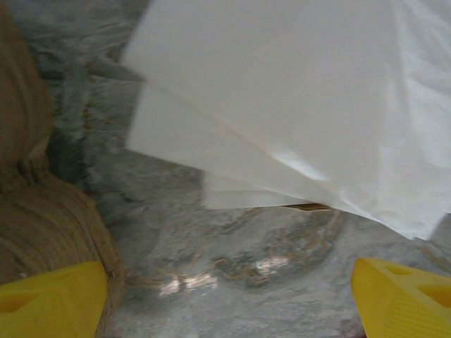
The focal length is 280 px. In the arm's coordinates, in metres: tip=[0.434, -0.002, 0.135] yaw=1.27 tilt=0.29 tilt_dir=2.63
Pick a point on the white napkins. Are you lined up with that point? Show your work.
White napkins: pixel (317, 91)
Going straight down, the gripper lands at: (218, 191)
Offset right in the image: about 0.054 m
Offset up in the image: about 0.067 m
Image right, in the arm's axes = (cos(yaw), sin(yaw)) = (cos(1.27), sin(1.27)) = (0.296, 0.955)
Image up, in the arm's axes = (-sin(yaw), cos(yaw)) = (-0.955, 0.296)
Move = offset right * image right + offset up * image up = 0.054 * (0.296, 0.955) + 0.067 * (-0.955, 0.296) = (-0.048, 0.071) m
New position = tip + move = (0.434, -0.002) + (-0.048, 0.071) = (0.386, 0.069) m
Distance to move = sqrt((-0.048)^2 + 0.071^2) = 0.086 m
Lined up (within 0.02 m)? 0.086 >= 0.02, so no
